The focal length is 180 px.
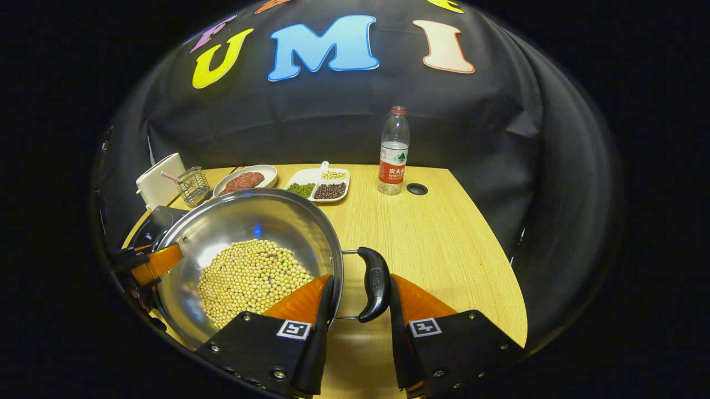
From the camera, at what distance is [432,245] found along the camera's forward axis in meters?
0.28

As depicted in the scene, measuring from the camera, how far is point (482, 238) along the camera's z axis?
0.28 metres

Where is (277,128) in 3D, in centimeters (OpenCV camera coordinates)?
(-26.3, -28.7, 50.7)

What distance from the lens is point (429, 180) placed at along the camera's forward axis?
0.47 m

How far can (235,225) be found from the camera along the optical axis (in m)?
0.24

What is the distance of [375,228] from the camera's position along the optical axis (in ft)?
1.07

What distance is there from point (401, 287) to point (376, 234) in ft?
0.66

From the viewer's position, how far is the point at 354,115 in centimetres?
46.8

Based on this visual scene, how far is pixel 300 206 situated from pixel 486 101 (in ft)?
2.00

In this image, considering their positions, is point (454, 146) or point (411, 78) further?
point (454, 146)

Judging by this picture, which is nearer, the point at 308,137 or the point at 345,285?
the point at 345,285

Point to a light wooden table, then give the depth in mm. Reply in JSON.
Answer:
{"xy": [439, 238], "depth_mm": 293}

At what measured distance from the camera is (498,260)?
22.7 centimetres

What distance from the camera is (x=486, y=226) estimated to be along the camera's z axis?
0.992 ft

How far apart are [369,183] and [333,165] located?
0.17 m

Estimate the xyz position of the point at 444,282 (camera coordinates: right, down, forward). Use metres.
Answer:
(0.129, 0.131, 0.215)

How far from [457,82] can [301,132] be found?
0.53 m

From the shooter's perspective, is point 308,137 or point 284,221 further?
point 308,137
